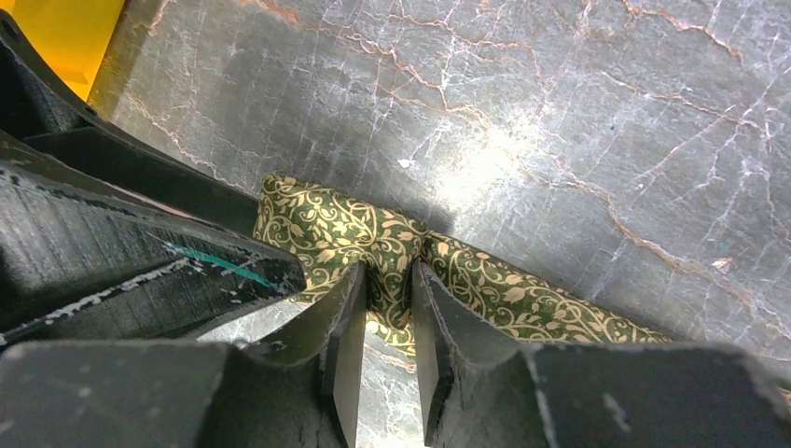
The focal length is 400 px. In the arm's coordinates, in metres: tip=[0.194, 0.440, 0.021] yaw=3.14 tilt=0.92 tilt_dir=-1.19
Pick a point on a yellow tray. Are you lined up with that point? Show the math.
Yellow tray: pixel (67, 27)
Spot straight below the gripper: (389, 270)
Gap right in the picture ≈ -0.186 m
Gap up in the picture ≈ 0.119 m
Picture right, in the arm's axes = (cos(yaw), sin(yaw)) = (cos(3.14), sin(3.14)) = (-1.000, 0.002)
Picture up, in the arm's axes = (-sin(yaw), cos(yaw)) = (-0.002, -1.000)
Move = gap right · picture right + gap up · picture up = -0.186 · (-1.000, 0.002) + 0.119 · (-0.002, -1.000) = (0.186, -0.119) m
Target = tip + move = (0.194, 0.440) + (0.186, -0.119) = (0.380, 0.321) m
Distance to move = √(0.186² + (-0.119)²) = 0.221 m
Lined up (within 0.02 m)? 0.221 ≥ 0.02, so no
